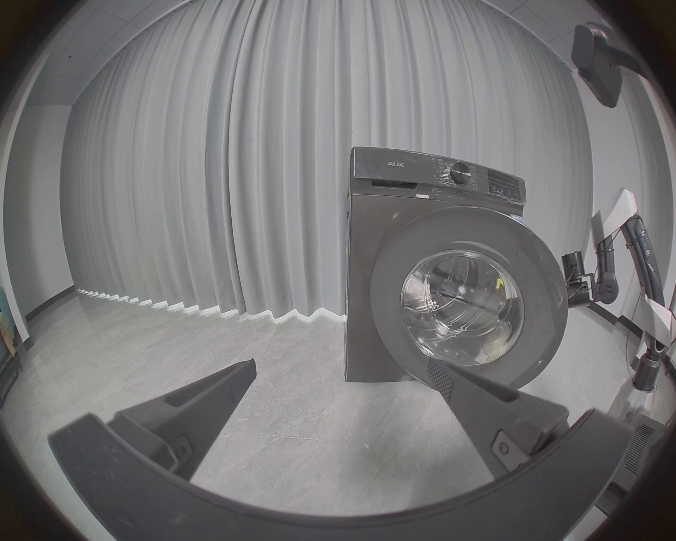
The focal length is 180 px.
**Question:** Which sits further from the lens, the spot at pixel (308, 397) or the spot at pixel (265, 118)?
A: the spot at pixel (265, 118)
B: the spot at pixel (308, 397)
**Answer:** A

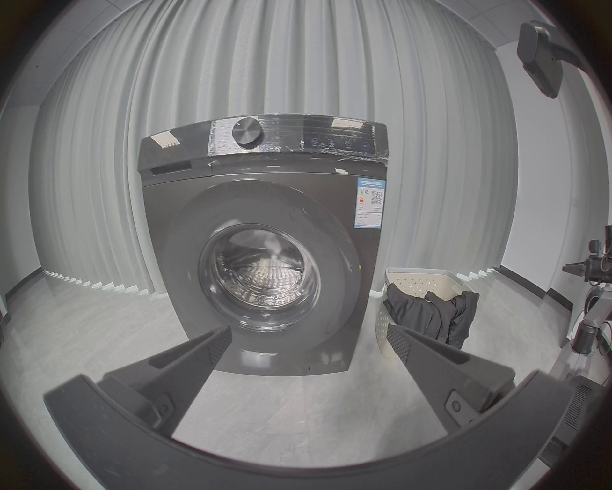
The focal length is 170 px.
**Question:** Which sits further from the lens, the spot at pixel (283, 197) or the spot at pixel (380, 257)?
A: the spot at pixel (283, 197)
B: the spot at pixel (380, 257)
**Answer:** B

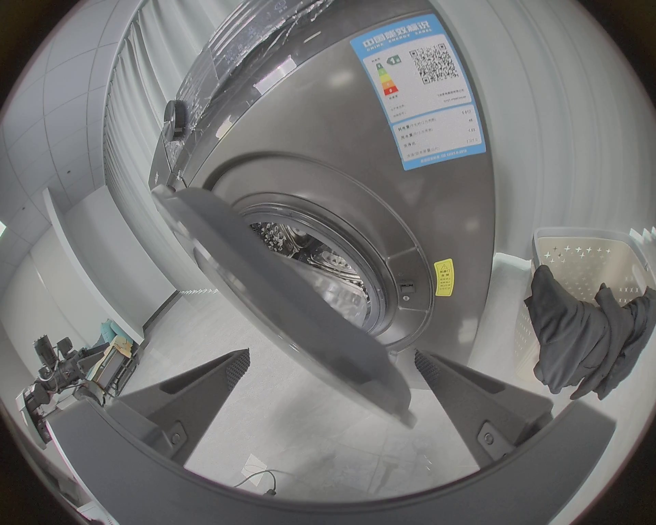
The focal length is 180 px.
**Question:** Which sits further from the lens, the spot at pixel (211, 351) or the spot at pixel (385, 277)?
A: the spot at pixel (385, 277)
B: the spot at pixel (211, 351)
**Answer:** B

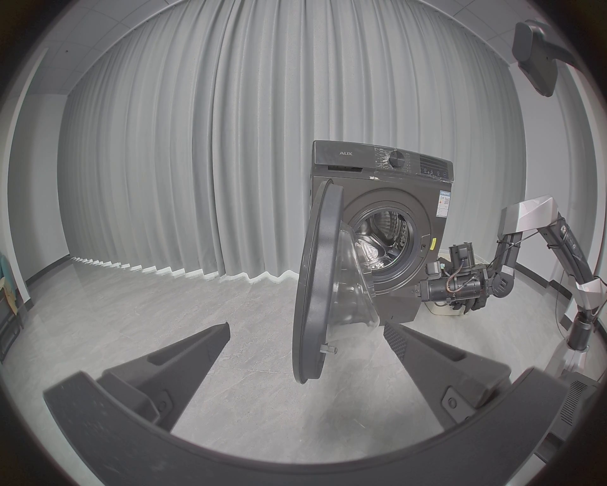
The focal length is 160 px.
**Question:** Which sits further from the lens, the spot at pixel (400, 121) or the spot at pixel (383, 307)?
A: the spot at pixel (400, 121)
B: the spot at pixel (383, 307)
**Answer:** A

